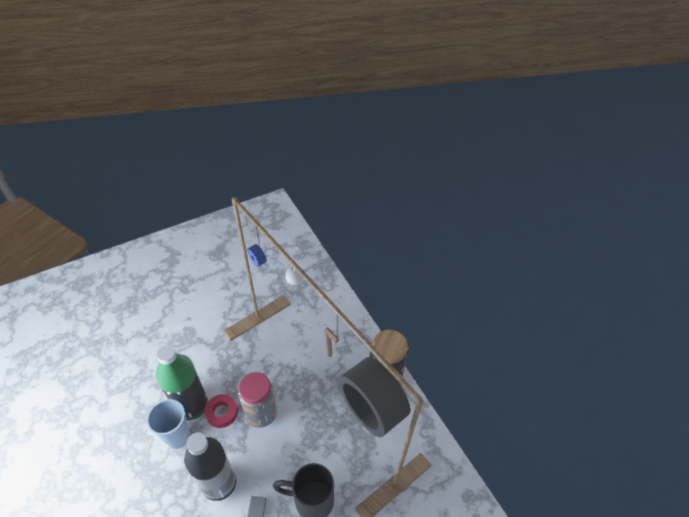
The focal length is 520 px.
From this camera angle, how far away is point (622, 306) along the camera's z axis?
7.325ft

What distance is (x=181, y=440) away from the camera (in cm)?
96.6

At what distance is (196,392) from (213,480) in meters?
0.179

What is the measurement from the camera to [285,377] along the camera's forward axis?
109.1 centimetres

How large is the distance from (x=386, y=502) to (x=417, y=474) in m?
0.077

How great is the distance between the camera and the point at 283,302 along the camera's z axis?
3.926ft

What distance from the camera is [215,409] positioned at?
1.041 metres

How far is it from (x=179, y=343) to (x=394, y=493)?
549mm

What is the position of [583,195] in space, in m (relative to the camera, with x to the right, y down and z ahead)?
(1.211, -0.320, 2.667)

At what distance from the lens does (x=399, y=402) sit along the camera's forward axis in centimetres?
69.1

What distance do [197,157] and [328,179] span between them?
2.368 ft

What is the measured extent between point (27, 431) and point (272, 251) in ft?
2.087

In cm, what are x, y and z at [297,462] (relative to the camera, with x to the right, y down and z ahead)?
(-8.9, 38.5, 97.9)

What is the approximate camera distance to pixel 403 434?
1.018 m

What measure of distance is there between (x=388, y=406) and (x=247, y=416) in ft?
1.345

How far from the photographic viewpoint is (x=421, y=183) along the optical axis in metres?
2.704

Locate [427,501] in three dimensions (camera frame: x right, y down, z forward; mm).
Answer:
(150, 438, 940)

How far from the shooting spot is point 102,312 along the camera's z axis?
1.185 meters
